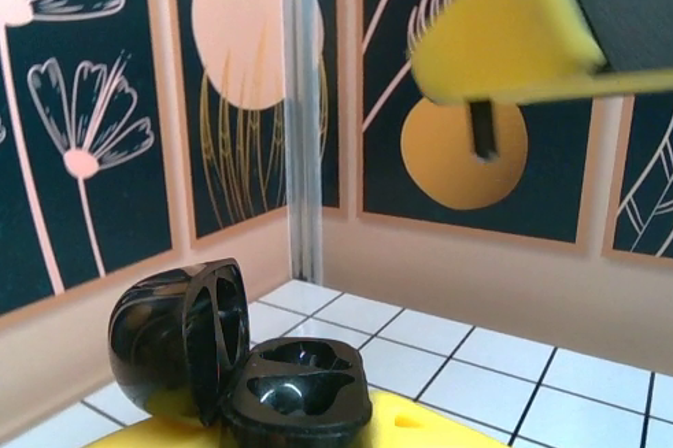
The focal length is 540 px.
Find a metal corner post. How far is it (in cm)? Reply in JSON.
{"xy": [307, 0], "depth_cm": 80.6}
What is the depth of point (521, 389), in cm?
57.8
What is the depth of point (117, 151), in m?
0.618
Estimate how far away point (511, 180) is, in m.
0.715
